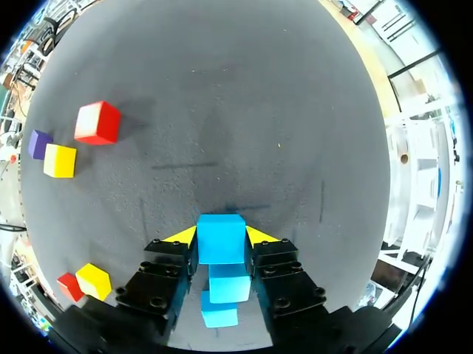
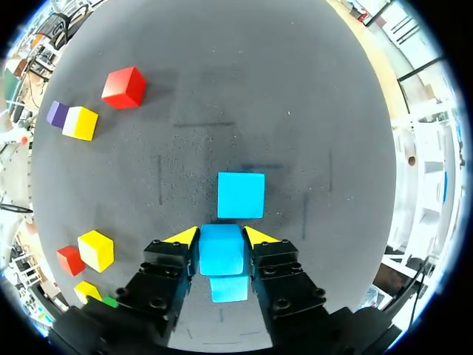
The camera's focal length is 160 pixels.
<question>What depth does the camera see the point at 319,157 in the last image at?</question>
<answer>13.2 centimeters</answer>
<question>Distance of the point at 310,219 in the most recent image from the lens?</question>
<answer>13.2 centimeters</answer>
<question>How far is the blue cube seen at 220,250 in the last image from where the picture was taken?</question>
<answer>8.9 centimeters</answer>
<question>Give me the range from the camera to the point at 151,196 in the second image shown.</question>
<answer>12.5 centimeters</answer>
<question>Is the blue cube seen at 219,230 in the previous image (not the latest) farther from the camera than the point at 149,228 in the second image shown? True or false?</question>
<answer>false</answer>
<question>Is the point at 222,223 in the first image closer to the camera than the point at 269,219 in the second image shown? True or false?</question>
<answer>true</answer>
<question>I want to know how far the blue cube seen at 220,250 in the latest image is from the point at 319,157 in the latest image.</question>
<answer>12.1 centimeters</answer>
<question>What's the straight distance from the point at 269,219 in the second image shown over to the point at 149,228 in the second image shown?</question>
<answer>11.0 centimeters</answer>
